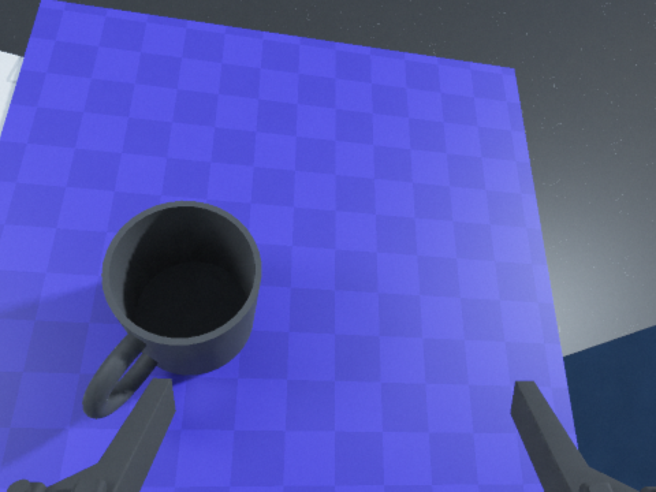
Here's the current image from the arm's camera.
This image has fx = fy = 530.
Input: Figure out whether the point at [325, 103] or the point at [388, 321] is nearer the camera.
Output: The point at [388, 321].
Input: which one is more distant the mug at [175, 295] or the point at [321, 176]
Output: The point at [321, 176].
Input: The point at [399, 399] from the mug at [175, 295], distance?
Output: 14.4 cm.
Input: The point at [18, 379] — depth?
Output: 27.8 cm.
